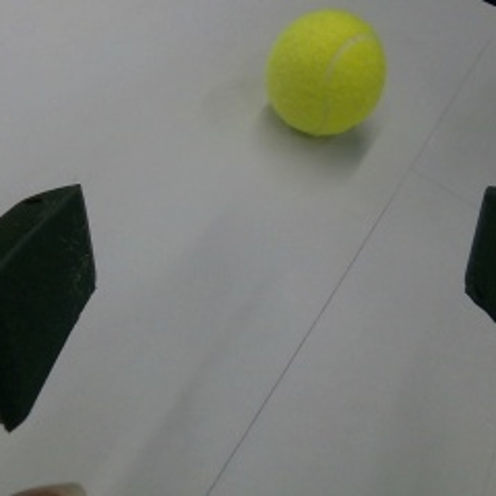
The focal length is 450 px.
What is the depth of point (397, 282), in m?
0.227
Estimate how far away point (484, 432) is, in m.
0.192
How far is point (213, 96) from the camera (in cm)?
27.9
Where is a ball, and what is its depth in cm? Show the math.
Location: (325, 69)
Endpoints: (267, 72), (385, 72)
Span in the image = 385 − 267 = 118 px
True span ≈ 6.2 cm
Depth = focal length × true span / span in the image = 450 × 6.2 / 118 = 23.6 cm
